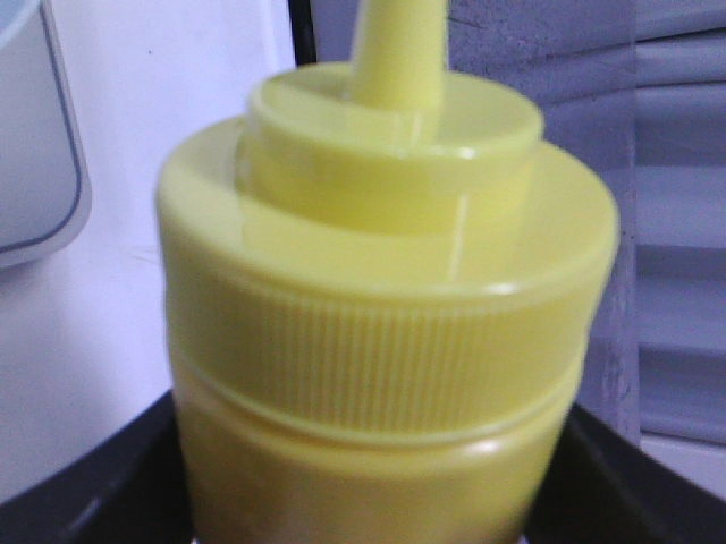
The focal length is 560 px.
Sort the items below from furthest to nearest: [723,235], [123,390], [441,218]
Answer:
[723,235]
[123,390]
[441,218]

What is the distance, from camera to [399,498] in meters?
0.064

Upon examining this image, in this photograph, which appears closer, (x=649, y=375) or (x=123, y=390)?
(x=123, y=390)

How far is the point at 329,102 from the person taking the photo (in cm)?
6.8

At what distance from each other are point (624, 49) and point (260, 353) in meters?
0.761

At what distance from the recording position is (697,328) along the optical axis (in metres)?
0.843

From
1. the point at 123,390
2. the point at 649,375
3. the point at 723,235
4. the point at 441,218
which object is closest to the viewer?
the point at 441,218

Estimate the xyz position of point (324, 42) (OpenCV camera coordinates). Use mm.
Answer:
(-20, -123, 318)

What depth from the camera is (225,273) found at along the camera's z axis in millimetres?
57

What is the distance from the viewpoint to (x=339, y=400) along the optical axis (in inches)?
2.34

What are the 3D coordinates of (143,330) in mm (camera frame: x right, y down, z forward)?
(-94, 31, 245)

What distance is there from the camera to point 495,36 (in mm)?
319

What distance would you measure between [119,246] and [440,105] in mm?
198

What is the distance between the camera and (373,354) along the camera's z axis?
0.056 meters

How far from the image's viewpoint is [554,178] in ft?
0.282

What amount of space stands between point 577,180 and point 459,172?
0.037 metres

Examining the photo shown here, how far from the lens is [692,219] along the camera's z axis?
80.9 cm

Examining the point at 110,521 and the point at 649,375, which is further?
the point at 649,375

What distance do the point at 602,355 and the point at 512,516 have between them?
0.620 meters

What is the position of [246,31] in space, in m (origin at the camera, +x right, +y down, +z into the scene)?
(-0.059, -0.118, 0.291)

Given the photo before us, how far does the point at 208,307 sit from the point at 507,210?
38 millimetres

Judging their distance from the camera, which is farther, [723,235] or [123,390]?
[723,235]

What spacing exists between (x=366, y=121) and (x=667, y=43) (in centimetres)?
85.5
